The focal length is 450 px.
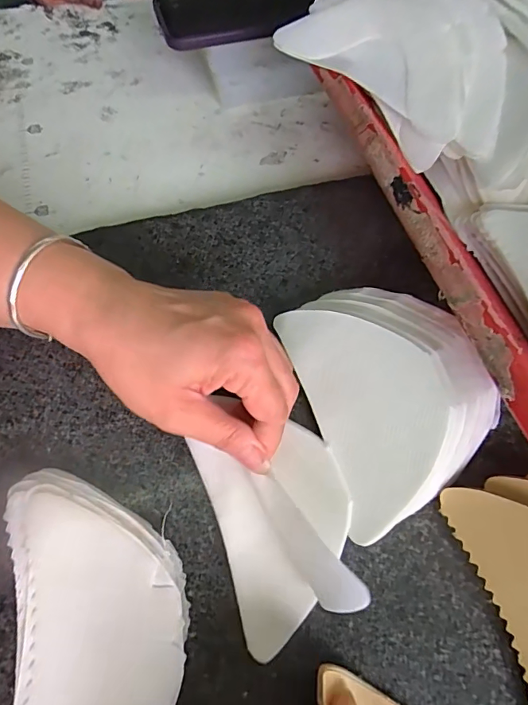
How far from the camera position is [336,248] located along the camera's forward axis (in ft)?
1.133

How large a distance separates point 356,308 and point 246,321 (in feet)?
0.328

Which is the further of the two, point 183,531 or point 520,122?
point 520,122

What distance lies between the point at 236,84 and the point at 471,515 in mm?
411

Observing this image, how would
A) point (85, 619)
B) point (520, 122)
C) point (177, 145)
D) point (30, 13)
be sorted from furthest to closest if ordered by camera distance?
point (30, 13), point (177, 145), point (520, 122), point (85, 619)

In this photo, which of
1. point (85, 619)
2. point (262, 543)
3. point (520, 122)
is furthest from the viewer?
point (520, 122)

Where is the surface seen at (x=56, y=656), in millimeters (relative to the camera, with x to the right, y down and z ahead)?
(-99, 145, 214)

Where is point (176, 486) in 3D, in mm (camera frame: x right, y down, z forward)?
(-52, 80, 267)

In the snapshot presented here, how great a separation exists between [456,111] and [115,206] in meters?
0.279

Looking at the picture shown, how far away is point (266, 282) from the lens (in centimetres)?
33.3

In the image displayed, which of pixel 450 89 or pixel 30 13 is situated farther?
pixel 30 13

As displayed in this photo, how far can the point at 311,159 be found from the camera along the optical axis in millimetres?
415

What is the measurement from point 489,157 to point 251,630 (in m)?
0.345

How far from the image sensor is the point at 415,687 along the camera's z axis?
0.756 ft

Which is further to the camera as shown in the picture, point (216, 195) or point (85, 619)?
point (216, 195)

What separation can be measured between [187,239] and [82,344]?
15.2 cm

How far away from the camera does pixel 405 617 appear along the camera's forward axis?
244 mm

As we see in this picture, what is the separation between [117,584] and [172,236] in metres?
0.239

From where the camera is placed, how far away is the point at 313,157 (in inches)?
16.32

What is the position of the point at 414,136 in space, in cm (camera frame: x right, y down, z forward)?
(11.2, -16.1, 33.3)

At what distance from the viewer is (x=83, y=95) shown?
43.9 cm

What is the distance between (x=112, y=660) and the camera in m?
0.214

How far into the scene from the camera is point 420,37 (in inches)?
12.87
